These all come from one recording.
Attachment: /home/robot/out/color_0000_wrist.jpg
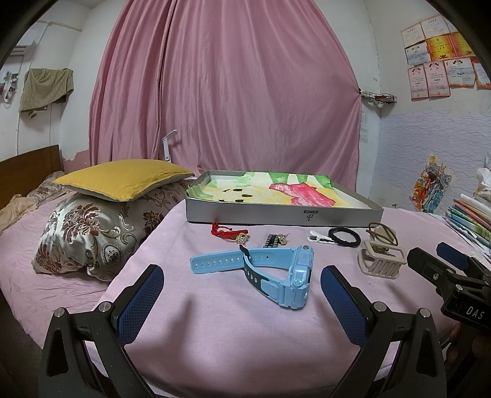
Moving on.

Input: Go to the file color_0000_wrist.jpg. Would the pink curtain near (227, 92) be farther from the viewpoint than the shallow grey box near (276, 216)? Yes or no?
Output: yes
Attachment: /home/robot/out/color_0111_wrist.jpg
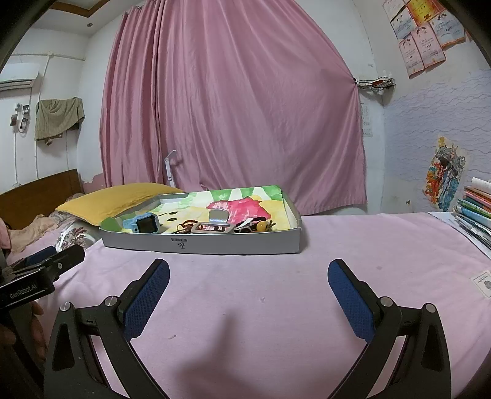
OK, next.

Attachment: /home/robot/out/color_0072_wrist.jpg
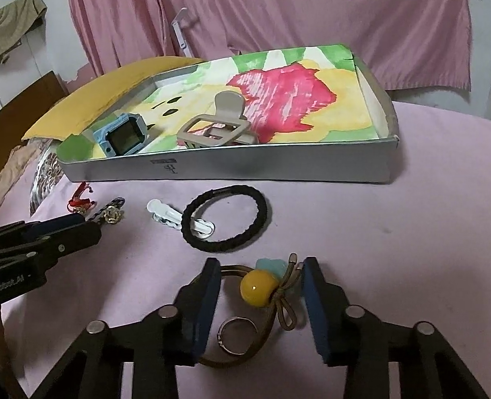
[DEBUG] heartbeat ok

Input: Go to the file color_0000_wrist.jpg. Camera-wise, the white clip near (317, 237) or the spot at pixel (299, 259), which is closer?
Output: the spot at pixel (299, 259)
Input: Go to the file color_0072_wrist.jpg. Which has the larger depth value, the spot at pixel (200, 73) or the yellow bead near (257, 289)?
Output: the spot at pixel (200, 73)
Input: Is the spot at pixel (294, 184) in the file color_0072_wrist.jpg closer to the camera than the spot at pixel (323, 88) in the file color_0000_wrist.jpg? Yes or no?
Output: yes
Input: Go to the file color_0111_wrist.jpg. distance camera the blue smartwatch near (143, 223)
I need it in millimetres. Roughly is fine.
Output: 289 mm
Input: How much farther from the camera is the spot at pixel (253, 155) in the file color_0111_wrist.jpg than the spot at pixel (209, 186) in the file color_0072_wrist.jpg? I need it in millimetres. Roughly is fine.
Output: 1153 mm
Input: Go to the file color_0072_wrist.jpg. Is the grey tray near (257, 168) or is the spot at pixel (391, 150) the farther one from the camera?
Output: the grey tray near (257, 168)
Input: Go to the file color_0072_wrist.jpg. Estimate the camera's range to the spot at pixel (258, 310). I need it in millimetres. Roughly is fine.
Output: 116 mm
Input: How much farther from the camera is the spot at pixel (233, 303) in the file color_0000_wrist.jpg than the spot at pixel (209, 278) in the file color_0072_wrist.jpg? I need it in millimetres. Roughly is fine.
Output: 41 mm
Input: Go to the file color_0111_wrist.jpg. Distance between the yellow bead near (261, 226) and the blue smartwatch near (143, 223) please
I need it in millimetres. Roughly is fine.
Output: 200 mm
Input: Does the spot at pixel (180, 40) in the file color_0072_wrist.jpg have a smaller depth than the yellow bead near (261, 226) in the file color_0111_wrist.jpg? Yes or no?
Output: no
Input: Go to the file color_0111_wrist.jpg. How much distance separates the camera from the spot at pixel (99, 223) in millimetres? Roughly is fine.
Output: 454 mm
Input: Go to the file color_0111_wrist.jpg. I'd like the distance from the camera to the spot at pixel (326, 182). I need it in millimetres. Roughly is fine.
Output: 1288 mm
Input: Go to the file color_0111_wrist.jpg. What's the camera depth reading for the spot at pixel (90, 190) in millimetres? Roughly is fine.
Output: 1850 mm
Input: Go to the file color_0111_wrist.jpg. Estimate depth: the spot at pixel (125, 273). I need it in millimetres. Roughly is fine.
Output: 204 mm
